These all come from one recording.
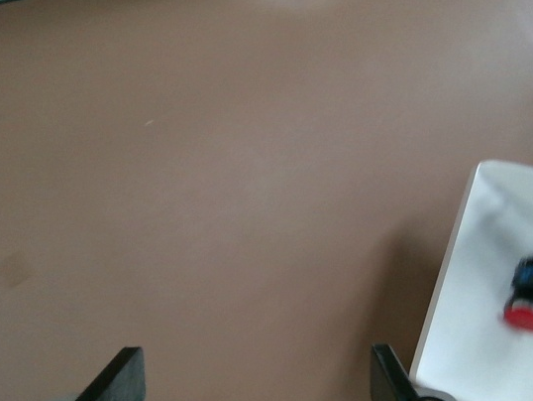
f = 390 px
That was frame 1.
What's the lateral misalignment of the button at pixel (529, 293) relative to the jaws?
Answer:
Right: 283 millimeters
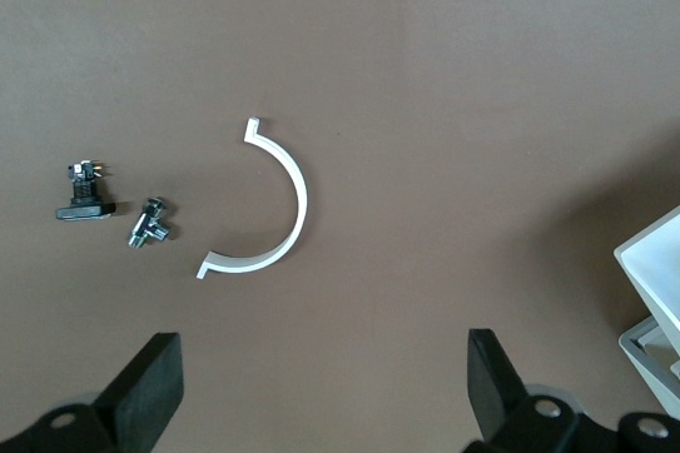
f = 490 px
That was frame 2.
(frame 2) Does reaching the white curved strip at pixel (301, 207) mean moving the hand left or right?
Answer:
Left
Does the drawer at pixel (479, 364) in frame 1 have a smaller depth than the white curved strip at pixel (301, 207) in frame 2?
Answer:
Yes
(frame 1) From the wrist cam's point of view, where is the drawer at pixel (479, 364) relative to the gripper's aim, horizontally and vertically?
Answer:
Right: 213 millimeters / down: 118 millimeters
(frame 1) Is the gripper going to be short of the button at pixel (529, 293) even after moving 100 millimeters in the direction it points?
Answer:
Yes
